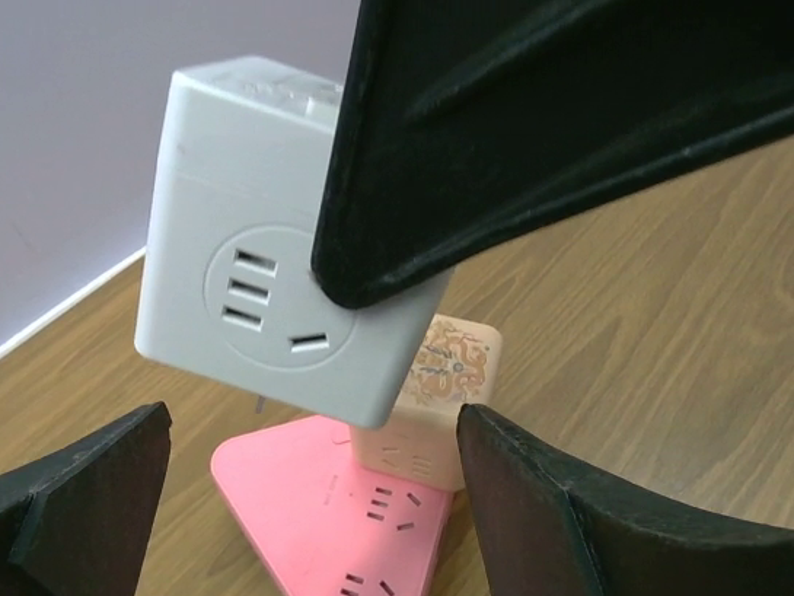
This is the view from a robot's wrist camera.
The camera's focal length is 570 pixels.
### Swinging the camera right or left: which one points it more at the adapter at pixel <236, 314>?
A: right
B: left
B: left

### Would pulling the adapter toward the beige cube at pixel <453, 372> mean dragging it to the right in the image?
A: no
B: yes
B: yes

### If a ripple spread out evenly in all directions from the camera, which object would it pass first, the adapter or the beige cube at pixel <453, 372>?
A: the adapter
B: the beige cube
A: the adapter

